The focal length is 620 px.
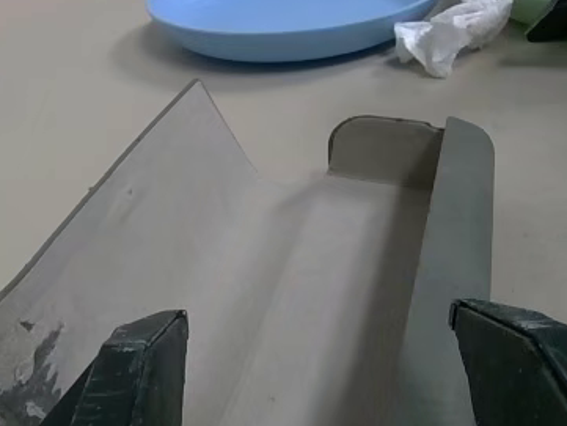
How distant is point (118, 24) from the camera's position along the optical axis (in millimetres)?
464

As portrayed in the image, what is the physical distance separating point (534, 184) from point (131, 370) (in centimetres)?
20.1

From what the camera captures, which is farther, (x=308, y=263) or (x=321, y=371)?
(x=308, y=263)

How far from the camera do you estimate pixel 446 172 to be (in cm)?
19.5

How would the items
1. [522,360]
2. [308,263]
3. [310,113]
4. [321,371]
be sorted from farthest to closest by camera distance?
[310,113], [308,263], [321,371], [522,360]

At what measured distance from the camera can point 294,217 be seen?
0.23 meters

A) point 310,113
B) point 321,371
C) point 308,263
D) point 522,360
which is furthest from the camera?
point 310,113

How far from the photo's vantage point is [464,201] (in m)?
0.18

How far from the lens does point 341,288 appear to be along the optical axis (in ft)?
0.64

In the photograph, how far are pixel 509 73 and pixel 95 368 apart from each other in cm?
30.0

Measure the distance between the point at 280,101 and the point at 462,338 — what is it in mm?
230

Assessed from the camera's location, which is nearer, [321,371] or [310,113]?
[321,371]

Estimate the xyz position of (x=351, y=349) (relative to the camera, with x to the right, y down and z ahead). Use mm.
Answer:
(19, 39, 173)

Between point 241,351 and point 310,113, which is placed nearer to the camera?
point 241,351

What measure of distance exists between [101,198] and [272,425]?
7.7 centimetres

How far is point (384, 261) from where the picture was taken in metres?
0.20

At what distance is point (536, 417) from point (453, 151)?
0.14 metres

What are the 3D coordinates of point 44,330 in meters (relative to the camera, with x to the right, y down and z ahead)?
(-0.057, 0.028, 0.143)

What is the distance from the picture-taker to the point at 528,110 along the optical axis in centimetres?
28.8

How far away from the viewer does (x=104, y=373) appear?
7.3cm

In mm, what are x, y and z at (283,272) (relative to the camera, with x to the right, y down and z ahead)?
(0, 20, 203)

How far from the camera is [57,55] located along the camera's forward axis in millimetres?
415

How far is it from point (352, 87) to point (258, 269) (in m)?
0.15
